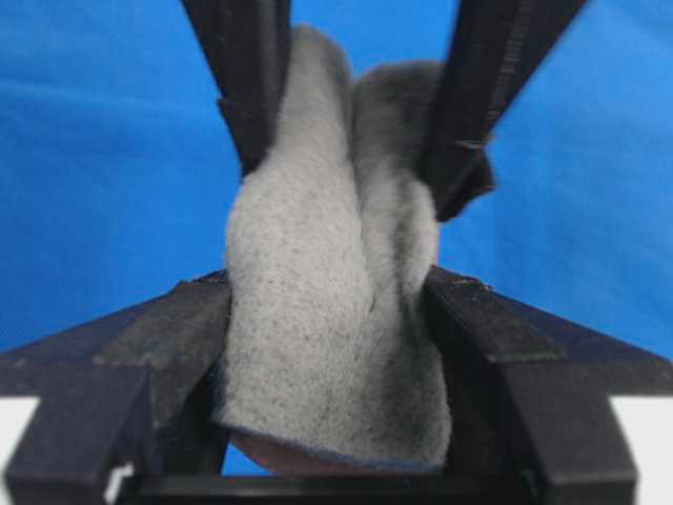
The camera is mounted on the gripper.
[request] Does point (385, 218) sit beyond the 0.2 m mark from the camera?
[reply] Nope
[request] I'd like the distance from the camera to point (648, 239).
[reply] Point (648, 239) sits 0.330 m from the camera.
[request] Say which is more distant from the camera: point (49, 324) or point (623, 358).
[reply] Of point (49, 324) and point (623, 358), the one with the larger depth is point (49, 324).
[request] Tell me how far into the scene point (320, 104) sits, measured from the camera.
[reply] The range from the camera to point (320, 104) is 0.151 m.
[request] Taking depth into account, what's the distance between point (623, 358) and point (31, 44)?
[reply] The vector from point (623, 358) to point (31, 44) has a length of 0.323 m.
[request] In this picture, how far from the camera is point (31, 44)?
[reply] Along the camera's viewing axis, point (31, 44) is 0.330 m out.
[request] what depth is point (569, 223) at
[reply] The depth at point (569, 223) is 0.328 m.
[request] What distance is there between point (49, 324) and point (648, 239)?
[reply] Point (49, 324) and point (648, 239) are 0.284 m apart.
